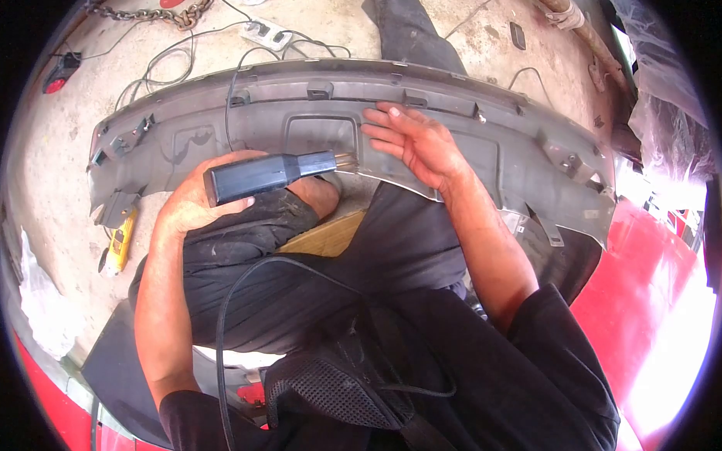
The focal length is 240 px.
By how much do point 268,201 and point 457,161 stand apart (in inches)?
13.95

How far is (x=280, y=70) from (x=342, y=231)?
34.5 cm

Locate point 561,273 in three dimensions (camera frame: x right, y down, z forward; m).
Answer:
(0.873, 0.199, 0.732)

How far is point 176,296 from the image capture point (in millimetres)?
221

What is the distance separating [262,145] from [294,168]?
14.1 centimetres

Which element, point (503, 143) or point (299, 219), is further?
point (299, 219)

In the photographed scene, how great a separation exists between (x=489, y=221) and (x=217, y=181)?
32.8 centimetres

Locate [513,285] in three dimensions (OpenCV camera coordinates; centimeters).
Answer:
(20.7, 8.0, 26.5)

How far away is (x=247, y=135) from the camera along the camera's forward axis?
1.123ft

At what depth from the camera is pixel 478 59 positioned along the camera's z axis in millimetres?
529

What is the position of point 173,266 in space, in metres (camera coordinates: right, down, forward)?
(-0.231, 0.047, 0.220)

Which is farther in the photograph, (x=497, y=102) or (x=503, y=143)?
(x=503, y=143)

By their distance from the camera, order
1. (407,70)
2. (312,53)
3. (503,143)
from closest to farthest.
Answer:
(407,70) < (503,143) < (312,53)

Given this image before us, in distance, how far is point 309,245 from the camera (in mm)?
499

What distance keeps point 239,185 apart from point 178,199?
0.293 ft

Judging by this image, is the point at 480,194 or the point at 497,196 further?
the point at 497,196

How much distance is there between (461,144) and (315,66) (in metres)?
0.257

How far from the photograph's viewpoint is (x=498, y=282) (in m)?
0.277

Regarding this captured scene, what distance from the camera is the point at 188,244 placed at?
32.0 centimetres

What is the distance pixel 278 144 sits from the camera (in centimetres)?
35.1

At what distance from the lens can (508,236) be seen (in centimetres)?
27.8

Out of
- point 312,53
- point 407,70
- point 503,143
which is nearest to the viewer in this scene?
point 407,70

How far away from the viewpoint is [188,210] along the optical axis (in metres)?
0.219
